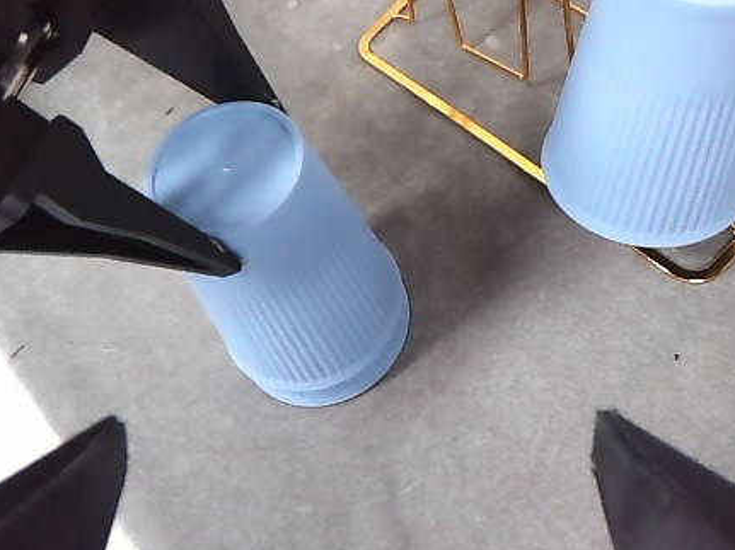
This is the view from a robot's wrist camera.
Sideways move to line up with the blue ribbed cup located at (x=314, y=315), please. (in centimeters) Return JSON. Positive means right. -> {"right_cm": -1.7}
